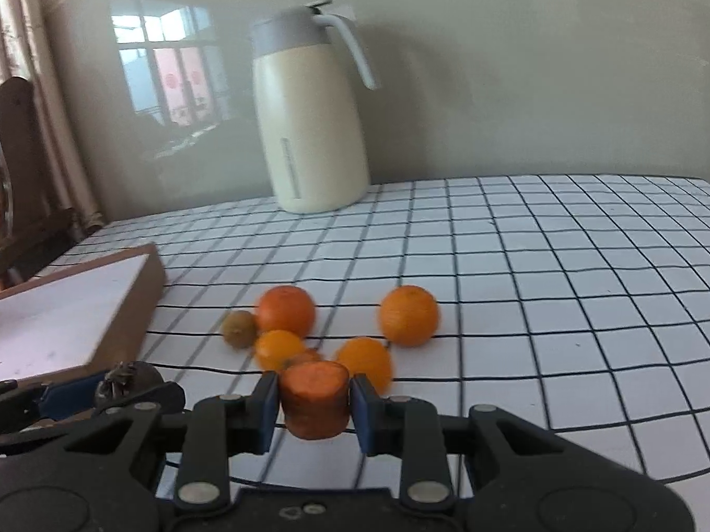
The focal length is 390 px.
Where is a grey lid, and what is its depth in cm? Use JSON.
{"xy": [293, 28], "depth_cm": 39.5}
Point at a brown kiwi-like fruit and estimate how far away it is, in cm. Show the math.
Position in the image: (239, 330)
Endpoints: (239, 310), (239, 349)
Size in the image = 349 - 310 = 39 px
Actual size ≈ 2.8 cm
Distance = focal length · actual size / size in the image = 390 · 2.8 / 39 = 28.0 cm
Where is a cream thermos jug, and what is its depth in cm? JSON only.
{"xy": [308, 117], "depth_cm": 44.3}
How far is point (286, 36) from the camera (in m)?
0.401
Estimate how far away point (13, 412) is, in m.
0.144
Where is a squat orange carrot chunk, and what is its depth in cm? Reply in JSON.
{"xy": [314, 388], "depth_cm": 12.7}
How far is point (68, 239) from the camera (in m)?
0.741
